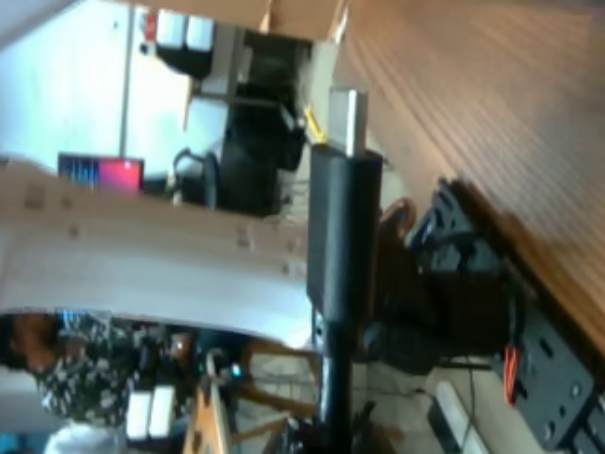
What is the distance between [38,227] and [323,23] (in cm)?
68.8

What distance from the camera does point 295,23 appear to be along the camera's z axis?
884 mm

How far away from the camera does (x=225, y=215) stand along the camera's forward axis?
1.140 ft

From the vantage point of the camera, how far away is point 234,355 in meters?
2.459

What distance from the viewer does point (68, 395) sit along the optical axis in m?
3.068

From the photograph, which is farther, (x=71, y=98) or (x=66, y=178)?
(x=71, y=98)

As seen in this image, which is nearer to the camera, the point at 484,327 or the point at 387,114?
the point at 484,327

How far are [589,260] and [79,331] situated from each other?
119.72 inches

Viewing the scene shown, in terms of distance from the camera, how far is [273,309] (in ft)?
1.136

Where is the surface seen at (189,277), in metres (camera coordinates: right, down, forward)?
(-0.058, 0.026, 0.323)

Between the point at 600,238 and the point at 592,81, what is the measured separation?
10.7 cm

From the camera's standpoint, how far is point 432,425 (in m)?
2.433

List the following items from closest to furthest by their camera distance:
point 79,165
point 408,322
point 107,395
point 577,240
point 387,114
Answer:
point 408,322
point 577,240
point 387,114
point 107,395
point 79,165

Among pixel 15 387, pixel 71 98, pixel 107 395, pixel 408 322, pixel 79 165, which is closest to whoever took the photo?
pixel 408 322

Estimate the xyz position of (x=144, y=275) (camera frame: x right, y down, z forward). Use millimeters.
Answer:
(-79, 25, 314)

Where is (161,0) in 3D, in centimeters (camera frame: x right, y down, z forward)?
(-18.7, -30.3, 82.6)

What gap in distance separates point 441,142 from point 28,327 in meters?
3.010

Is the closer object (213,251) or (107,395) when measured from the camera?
(213,251)

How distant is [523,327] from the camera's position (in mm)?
410

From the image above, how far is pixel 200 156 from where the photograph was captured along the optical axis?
388.4cm

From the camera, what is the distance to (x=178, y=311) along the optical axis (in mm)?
331

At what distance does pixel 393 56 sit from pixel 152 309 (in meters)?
0.492

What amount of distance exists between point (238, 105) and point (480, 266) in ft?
11.078
